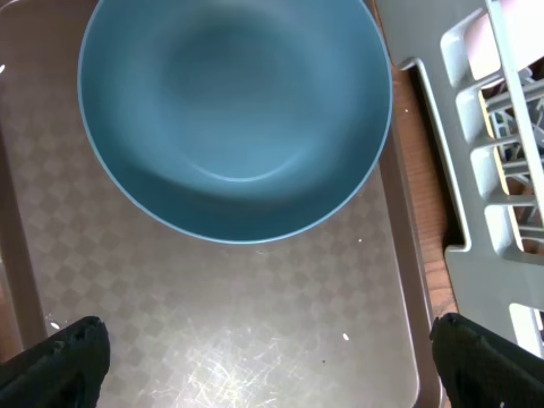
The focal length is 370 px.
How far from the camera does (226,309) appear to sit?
0.28 m

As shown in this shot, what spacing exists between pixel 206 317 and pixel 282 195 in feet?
0.36

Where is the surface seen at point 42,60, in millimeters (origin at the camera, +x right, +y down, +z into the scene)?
(-166, -104, 262)

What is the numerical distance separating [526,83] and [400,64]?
4.31 inches

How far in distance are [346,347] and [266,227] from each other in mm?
128

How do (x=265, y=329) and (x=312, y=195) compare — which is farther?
(x=265, y=329)

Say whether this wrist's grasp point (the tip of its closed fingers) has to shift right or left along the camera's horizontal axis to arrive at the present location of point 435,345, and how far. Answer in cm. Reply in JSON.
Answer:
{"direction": "right", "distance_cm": 4.3}

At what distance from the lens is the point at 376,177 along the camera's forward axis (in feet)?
0.98

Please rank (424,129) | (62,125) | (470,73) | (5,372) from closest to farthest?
(5,372) < (470,73) < (62,125) < (424,129)

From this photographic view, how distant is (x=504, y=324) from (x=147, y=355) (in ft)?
0.86

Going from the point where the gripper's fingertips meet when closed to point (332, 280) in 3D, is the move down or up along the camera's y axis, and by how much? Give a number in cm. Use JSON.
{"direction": "down", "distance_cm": 2.7}

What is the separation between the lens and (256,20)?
28.4cm

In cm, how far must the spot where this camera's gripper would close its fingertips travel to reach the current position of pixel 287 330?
20.5

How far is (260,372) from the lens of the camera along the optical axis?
0.937 feet

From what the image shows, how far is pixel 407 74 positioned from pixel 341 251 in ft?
0.51

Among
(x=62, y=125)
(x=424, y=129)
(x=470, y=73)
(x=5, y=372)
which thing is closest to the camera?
(x=5, y=372)

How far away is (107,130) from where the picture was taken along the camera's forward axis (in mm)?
237

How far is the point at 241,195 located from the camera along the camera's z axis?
0.911 feet

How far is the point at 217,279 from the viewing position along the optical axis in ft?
0.92

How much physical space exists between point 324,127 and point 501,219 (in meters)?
0.14

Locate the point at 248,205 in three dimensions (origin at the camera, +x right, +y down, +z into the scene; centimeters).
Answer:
(-1.7, 0.1, 27.3)

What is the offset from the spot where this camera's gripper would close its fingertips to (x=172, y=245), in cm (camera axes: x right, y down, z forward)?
(-7.2, -0.3, 18.1)

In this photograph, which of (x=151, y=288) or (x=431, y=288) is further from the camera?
(x=431, y=288)

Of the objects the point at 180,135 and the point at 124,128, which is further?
the point at 180,135

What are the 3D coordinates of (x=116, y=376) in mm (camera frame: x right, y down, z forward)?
(-115, 128, 269)

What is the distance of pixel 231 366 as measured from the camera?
28.2cm

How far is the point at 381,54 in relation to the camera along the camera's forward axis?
24.9cm
